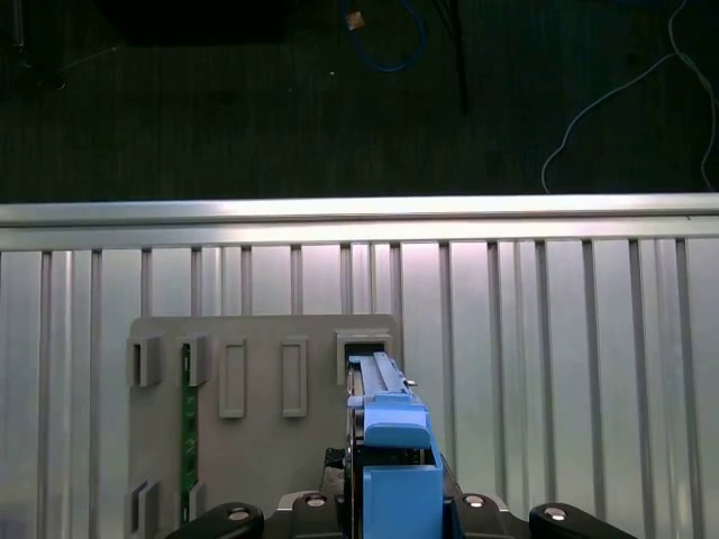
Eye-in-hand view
pixel <94, 18> range from camera: 117.4 cm
the holder at <260, 450> range from camera: 33.8 cm
depth at pixel <355, 487>: 11.9 cm
estimated depth of pixel <701, 390>: 36.1 cm
